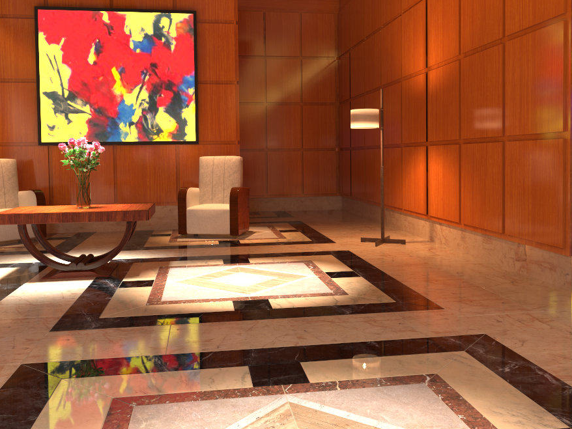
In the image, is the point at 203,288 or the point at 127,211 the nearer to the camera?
the point at 203,288

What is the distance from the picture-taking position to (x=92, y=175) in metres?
7.46

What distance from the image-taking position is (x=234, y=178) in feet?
23.4

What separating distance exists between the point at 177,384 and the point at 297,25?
8.40 m

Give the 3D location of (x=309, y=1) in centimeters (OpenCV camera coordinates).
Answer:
(40, -371, 985)

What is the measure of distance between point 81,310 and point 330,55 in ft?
24.4

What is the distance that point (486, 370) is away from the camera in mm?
2558

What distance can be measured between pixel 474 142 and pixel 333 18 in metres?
5.54

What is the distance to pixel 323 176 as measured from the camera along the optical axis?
10145mm

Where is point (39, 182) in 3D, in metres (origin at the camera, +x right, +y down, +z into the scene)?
(-3.14, -0.41, 7.37)

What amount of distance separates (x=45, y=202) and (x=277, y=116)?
442 centimetres

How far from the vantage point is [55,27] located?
7.15 m

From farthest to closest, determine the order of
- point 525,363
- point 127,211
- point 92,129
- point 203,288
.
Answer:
1. point 92,129
2. point 127,211
3. point 203,288
4. point 525,363

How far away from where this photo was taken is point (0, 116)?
7229mm

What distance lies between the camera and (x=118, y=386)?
245 centimetres

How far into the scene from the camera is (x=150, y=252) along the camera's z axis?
5828mm

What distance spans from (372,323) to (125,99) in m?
5.24

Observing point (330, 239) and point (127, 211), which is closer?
point (127, 211)

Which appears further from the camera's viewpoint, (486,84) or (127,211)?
(486,84)

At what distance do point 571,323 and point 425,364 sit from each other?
111cm

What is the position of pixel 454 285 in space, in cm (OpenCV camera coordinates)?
(122, 51, 420)

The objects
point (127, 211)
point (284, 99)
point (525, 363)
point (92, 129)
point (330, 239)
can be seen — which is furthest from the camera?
point (284, 99)

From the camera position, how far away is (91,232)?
756cm
